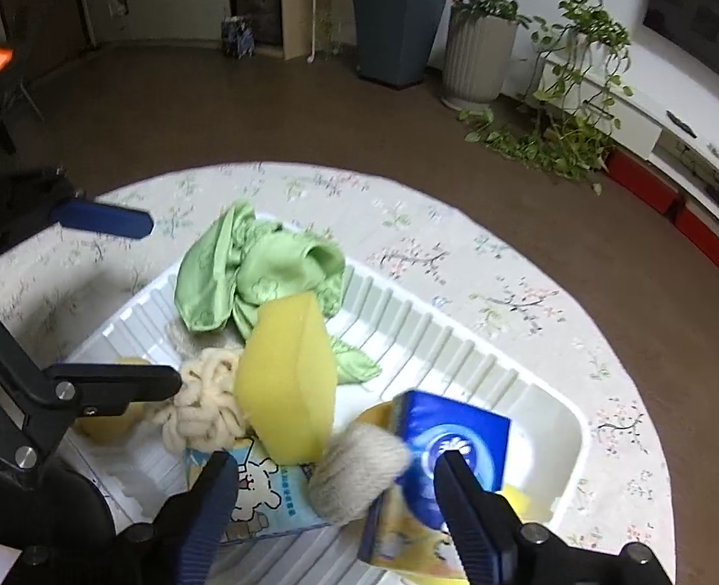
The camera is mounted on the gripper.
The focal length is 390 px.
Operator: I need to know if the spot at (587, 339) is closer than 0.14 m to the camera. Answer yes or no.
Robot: no
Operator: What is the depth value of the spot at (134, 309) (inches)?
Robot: 8.4 in
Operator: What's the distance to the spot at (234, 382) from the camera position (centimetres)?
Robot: 14.9 cm
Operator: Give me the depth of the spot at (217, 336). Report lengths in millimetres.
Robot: 211 mm
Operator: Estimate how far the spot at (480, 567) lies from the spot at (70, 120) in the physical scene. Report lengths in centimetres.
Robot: 257.5 cm
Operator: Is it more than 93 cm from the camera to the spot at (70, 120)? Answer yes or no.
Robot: yes
